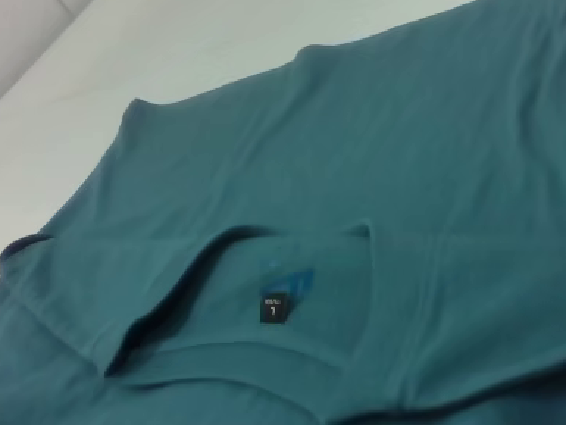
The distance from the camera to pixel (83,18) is 113.9 centimeters.
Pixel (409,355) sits 34.1 centimeters from the camera.
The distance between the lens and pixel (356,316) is 37.9 centimeters.
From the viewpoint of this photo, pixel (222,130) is 61.8 centimeters away.
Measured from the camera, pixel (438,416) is 31.6 centimeters away.
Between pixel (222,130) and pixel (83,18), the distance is 58.9 centimeters.
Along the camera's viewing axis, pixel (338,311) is 38.9 centimeters out.
